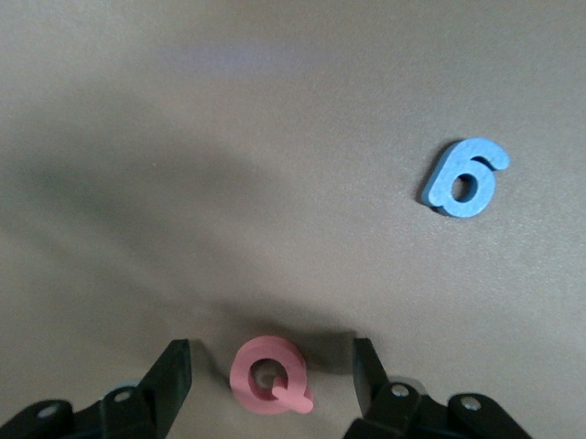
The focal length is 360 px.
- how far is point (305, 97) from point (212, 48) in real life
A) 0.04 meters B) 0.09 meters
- A
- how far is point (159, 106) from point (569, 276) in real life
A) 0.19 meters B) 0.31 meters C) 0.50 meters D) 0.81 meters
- A
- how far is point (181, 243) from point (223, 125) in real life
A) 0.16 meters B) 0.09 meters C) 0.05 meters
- C
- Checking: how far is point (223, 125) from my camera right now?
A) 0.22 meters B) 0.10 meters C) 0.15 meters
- C
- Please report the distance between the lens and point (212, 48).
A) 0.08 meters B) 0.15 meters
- B
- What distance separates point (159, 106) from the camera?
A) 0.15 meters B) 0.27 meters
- A
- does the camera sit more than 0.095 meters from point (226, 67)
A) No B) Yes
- B
